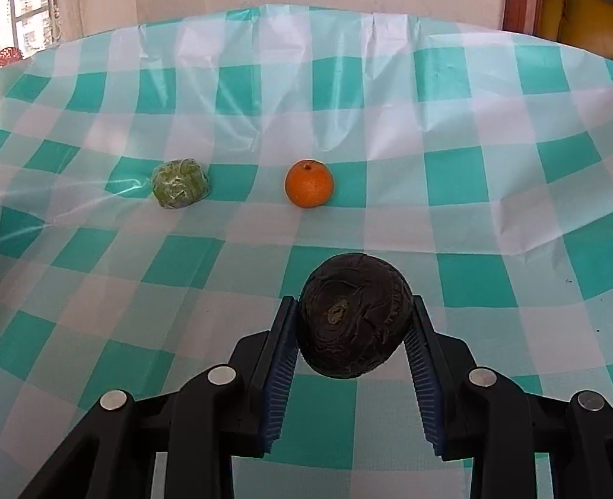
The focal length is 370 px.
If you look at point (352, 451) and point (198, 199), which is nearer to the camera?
point (352, 451)

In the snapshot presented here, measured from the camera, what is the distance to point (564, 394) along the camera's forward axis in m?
0.171

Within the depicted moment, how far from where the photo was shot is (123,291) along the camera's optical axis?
0.261 meters

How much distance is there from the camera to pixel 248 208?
1.099 ft

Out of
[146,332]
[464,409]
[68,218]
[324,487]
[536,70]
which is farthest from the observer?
[68,218]

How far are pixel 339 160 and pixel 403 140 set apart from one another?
0.222ft

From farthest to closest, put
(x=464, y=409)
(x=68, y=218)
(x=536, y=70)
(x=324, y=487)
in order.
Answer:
1. (x=68, y=218)
2. (x=536, y=70)
3. (x=324, y=487)
4. (x=464, y=409)

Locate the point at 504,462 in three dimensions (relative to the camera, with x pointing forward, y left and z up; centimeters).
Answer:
(5.1, -3.4, -4.0)

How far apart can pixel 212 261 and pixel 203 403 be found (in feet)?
0.714

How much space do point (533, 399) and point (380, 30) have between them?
369 millimetres

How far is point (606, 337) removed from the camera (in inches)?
7.49

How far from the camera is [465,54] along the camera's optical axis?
30.7 cm

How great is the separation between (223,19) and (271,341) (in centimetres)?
37.8

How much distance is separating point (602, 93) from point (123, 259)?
0.492 metres

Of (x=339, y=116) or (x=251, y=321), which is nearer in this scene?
(x=251, y=321)

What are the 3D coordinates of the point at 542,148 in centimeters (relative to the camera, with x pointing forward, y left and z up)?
(28.5, -22.2, 9.3)

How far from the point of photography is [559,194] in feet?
0.809

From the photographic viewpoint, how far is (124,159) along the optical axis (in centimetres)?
38.0

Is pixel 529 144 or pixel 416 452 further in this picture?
pixel 529 144

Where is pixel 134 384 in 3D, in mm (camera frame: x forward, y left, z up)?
(201, 109, -86)

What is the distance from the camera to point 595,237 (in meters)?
0.210

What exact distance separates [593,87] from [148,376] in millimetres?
469

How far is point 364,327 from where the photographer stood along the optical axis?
10.5 cm
